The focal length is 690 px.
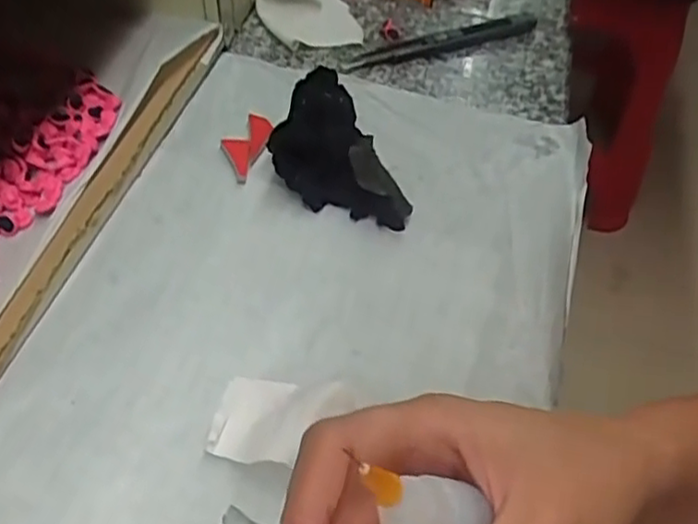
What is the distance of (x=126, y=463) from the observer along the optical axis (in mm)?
278

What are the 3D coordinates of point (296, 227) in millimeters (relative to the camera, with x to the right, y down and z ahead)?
(-27, -18, 363)

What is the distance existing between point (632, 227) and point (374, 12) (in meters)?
1.147

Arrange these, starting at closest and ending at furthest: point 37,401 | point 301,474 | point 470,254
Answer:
point 301,474, point 37,401, point 470,254

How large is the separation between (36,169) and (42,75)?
0.256 feet

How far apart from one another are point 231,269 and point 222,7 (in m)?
0.193

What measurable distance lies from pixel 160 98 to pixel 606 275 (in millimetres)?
1268

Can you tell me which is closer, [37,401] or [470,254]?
[37,401]

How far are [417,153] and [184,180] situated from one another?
134 mm

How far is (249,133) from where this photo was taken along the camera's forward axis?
405 mm

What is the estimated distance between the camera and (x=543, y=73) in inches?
18.45

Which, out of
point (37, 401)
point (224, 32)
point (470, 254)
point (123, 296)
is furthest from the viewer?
point (224, 32)

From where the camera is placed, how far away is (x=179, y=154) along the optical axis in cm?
39.7

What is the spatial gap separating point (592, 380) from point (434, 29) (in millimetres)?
1234

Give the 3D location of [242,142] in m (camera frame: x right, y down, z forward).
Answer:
(-0.061, -0.069, 0.397)

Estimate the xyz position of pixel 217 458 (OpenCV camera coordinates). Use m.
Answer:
(-0.053, 0.079, 0.278)

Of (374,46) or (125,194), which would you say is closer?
(125,194)

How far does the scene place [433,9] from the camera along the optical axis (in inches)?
20.15

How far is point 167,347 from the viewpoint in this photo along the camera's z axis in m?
0.312

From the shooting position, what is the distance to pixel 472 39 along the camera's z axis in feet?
1.587

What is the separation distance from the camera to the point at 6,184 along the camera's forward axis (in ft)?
1.123

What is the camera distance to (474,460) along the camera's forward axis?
0.631 feet
